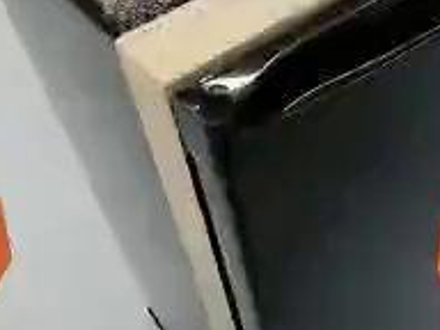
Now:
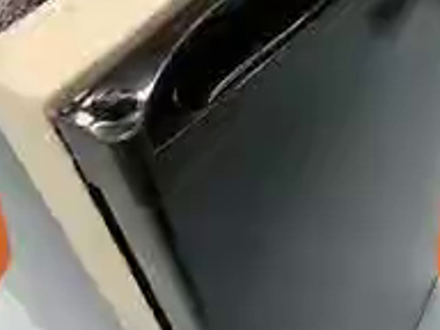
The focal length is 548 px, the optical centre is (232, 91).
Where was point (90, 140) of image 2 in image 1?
[192, 121]
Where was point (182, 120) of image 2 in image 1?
[267, 117]
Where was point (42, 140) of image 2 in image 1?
[160, 112]
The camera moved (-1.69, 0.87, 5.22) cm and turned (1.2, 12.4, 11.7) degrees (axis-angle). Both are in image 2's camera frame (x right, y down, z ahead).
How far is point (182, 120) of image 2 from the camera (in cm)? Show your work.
Match in image 1: (267, 117)
Lens distortion: small
With the camera's turn undone = (267, 117) rotated by (-1.2, -12.4, -11.7) degrees = (154, 133)
Parallax in x = 154 − 182 = -28 px
Pixels from centre = 154 − 232 = -78 px
Depth = (focal length × move right − pixels from centre × move ahead) ÷ parallax = (548 × (-1.69) − (-78) × 5.22) ÷ (-28) = (-926.12 − (-407.16)) ÷ (-28) = -518.96 ÷ (-28) = 18.5 cm
